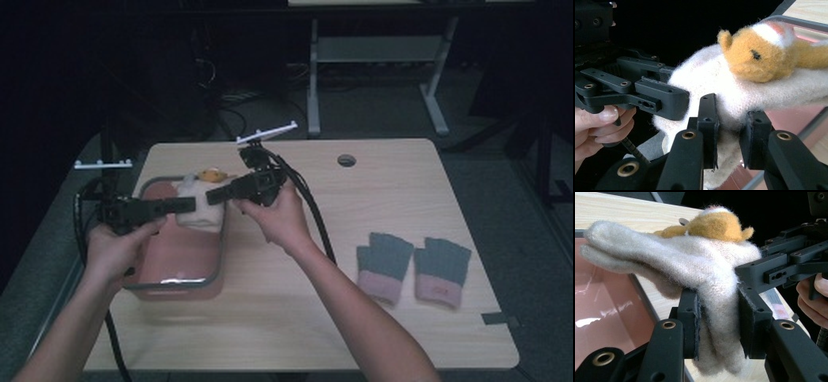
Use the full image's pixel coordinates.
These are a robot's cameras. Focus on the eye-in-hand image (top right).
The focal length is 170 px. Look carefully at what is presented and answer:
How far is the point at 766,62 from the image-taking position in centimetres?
8.7

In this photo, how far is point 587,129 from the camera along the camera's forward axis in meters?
0.178

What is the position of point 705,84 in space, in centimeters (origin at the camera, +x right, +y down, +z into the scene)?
(0.3, -0.7, 11.4)

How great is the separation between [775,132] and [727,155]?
1.47 inches

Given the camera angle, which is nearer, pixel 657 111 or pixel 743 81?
pixel 743 81

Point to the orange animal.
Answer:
(762, 49)

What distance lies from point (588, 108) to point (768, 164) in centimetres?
12.7

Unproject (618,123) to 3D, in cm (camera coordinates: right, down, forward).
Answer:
(-8.1, 2.7, 17.1)

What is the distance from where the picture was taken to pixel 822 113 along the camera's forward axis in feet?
0.593

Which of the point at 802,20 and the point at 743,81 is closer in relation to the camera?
the point at 743,81

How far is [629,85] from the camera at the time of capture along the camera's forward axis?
0.126m

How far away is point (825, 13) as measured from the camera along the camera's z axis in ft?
1.139

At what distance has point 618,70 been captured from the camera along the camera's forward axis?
0.575 feet

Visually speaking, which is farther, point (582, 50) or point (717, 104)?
point (582, 50)

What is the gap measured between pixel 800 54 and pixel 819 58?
0.035 feet

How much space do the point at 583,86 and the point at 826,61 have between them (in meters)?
0.157

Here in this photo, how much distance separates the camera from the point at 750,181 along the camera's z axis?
191mm

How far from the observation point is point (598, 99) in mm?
123
